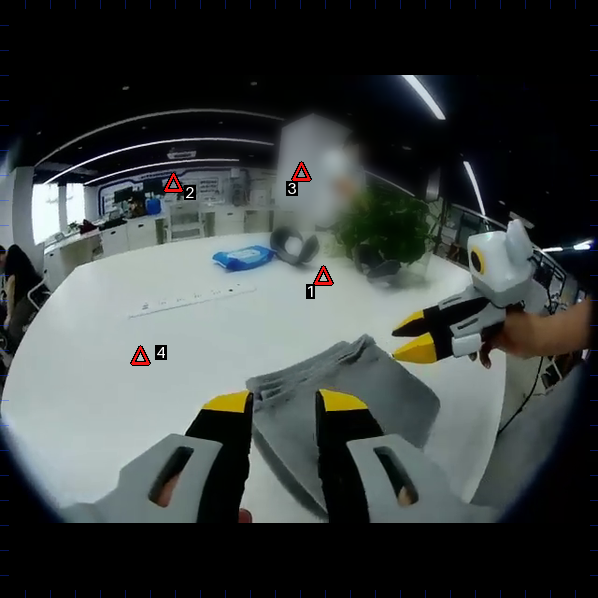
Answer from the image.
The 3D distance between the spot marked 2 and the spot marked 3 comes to 4029 mm.
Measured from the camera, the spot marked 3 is 2769 mm away.
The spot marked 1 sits 566 mm from the camera.
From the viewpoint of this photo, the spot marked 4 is 231 mm away.
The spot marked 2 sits 4142 mm from the camera.
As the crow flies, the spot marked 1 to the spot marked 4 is 494 mm.
